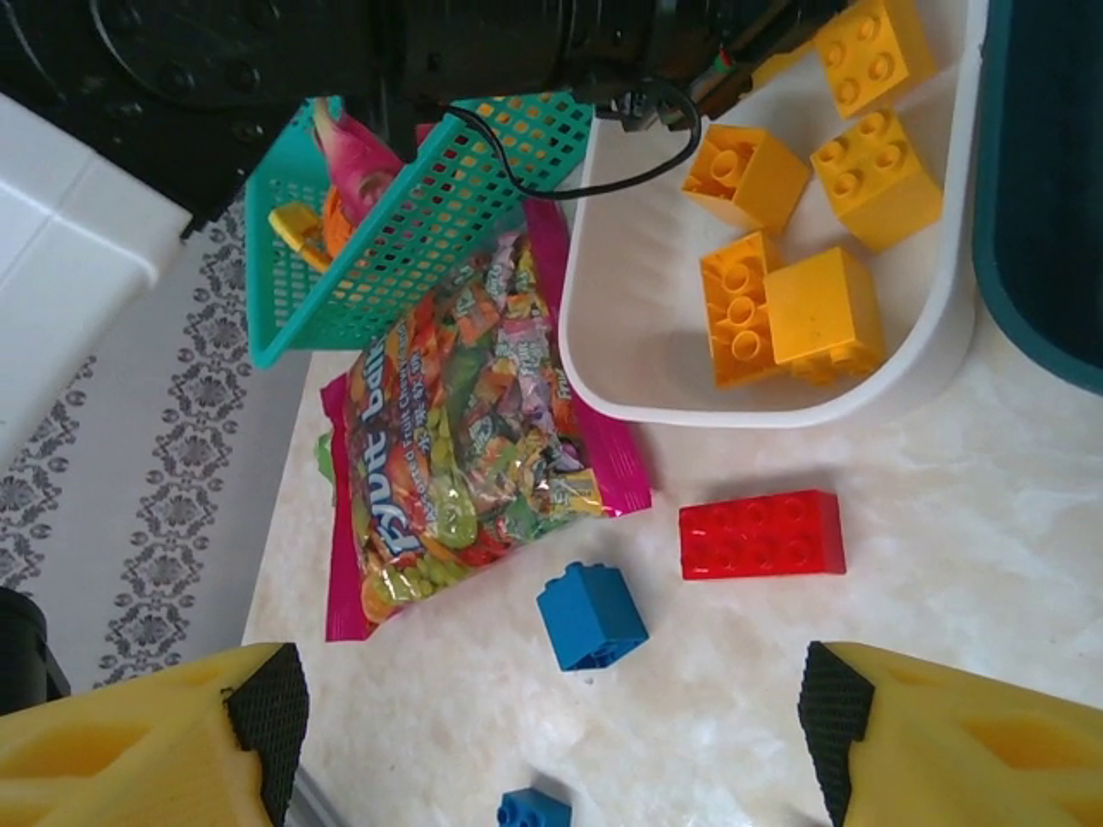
Question: Compared with the flat red brick at pixel (x=760, y=533), which side edge of the frame is the blue brick at pixel (x=593, y=615) farther from, left or right?
Answer: right

Question: Suppose the flat red brick at pixel (x=760, y=533) gets bumped leftward in the photo. Does that move it toward the centre?
Answer: yes

